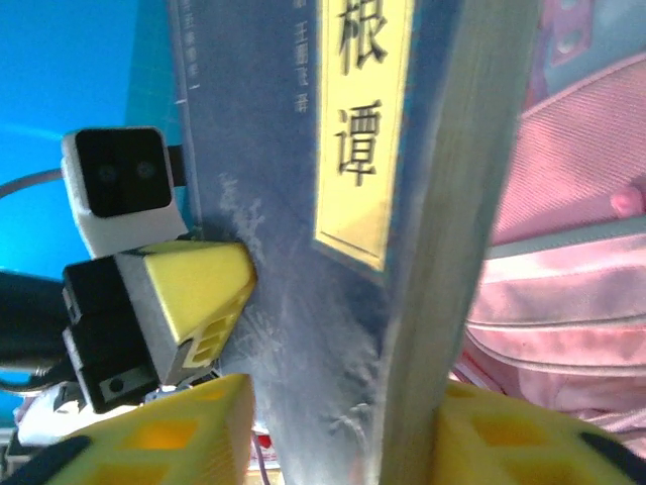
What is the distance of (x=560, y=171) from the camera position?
0.247 metres

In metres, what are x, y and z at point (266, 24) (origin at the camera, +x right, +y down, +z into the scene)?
(-0.014, -0.052, 0.092)

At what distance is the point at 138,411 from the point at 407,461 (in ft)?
0.167

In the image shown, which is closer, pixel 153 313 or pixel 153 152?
pixel 153 313

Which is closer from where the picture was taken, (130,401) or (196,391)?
(196,391)

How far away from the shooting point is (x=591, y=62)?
242 millimetres

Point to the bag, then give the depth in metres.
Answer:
[575,202], 0.237 metres

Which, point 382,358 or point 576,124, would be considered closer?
point 382,358

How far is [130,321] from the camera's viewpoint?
0.175 m

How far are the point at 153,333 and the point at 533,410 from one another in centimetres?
12.3

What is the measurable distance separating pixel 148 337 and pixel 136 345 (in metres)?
0.034

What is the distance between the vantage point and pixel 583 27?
0.256 meters

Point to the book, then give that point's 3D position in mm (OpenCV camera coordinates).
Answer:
[333, 202], at (2, -9, 77)

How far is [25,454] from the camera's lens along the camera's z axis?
0.411 meters

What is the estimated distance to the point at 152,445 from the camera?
0.233ft

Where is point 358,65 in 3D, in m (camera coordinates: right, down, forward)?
(0.006, -0.030, 0.065)

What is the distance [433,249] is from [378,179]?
1.4cm

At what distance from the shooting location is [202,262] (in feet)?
0.430

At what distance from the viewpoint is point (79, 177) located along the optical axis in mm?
177
